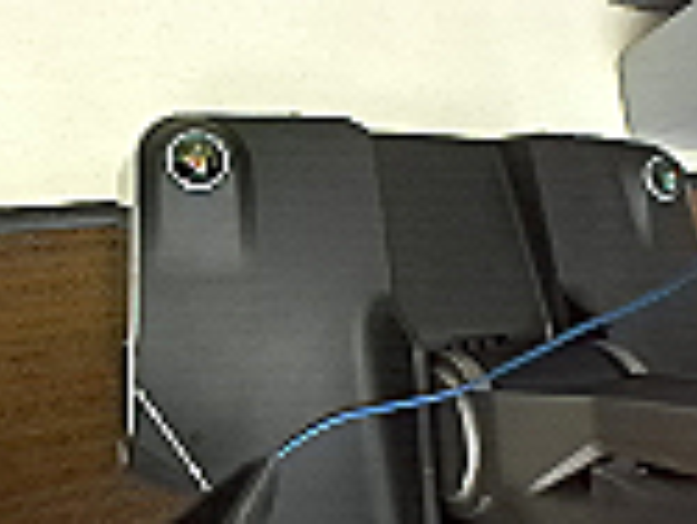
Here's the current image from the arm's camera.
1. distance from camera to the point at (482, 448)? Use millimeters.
364mm.
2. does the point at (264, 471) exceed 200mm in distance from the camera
No.
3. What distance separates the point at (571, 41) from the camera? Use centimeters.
99cm.
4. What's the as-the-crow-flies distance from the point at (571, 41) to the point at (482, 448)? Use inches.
36in.
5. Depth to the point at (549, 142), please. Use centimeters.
58cm.
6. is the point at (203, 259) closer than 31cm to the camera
No.
